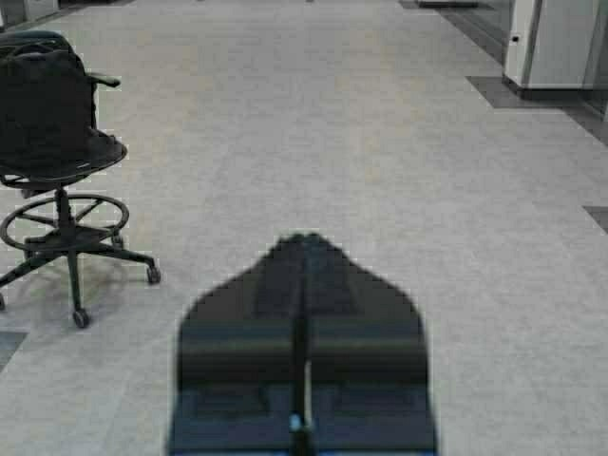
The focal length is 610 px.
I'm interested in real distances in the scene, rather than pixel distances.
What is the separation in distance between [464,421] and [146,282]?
1263 mm

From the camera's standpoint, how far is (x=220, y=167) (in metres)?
3.267

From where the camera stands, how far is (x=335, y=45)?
239.40 inches

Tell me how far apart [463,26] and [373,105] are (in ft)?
11.802

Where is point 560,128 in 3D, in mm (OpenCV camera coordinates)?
(1527, -555, 4046)

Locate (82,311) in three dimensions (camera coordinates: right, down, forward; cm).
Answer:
(-83.9, 33.6, 206.9)

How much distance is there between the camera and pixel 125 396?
5.867 feet

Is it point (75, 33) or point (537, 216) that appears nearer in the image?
point (537, 216)

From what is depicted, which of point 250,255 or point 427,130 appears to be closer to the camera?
point 250,255

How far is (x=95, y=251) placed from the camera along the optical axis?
2229mm

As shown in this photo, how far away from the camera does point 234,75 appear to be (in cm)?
489.9

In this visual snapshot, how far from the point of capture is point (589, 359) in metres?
1.971

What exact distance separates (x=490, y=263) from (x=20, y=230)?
79.22 inches

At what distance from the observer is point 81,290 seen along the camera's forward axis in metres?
2.259

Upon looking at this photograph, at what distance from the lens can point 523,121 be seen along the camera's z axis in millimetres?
4178

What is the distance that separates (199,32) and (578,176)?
4346mm

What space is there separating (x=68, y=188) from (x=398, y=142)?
1858 mm

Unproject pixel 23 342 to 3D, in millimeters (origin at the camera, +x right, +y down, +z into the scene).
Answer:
(-1008, 430, 2005)

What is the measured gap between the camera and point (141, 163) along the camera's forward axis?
10.763 ft

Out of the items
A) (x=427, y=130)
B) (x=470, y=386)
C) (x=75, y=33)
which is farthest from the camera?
(x=75, y=33)

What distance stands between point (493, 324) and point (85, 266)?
61.80 inches

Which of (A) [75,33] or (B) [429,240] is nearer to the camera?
(B) [429,240]

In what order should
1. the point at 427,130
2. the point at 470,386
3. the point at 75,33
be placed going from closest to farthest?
the point at 470,386, the point at 427,130, the point at 75,33
